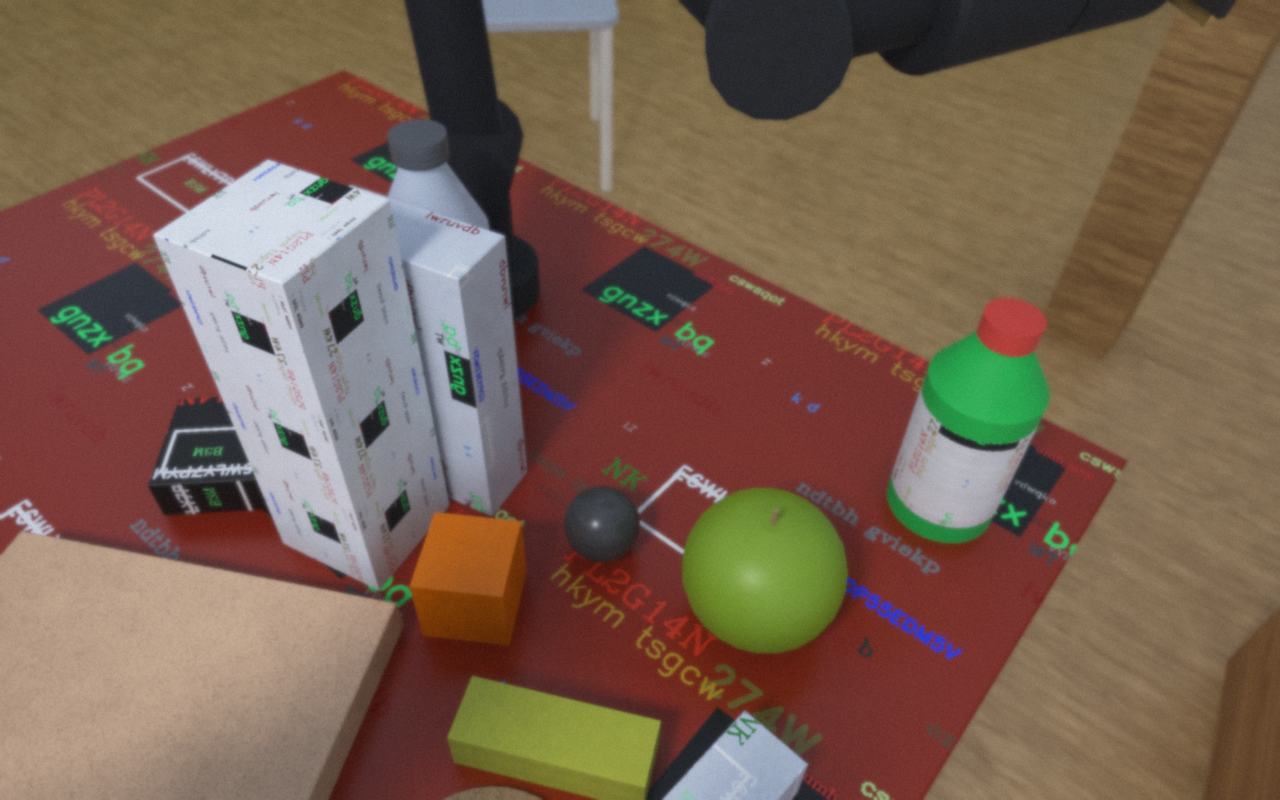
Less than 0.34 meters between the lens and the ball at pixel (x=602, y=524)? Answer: No.
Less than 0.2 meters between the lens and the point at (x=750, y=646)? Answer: No.
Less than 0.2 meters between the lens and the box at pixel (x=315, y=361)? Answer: No.
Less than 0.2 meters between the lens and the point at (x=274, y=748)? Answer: No.
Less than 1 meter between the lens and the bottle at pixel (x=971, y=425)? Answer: Yes.
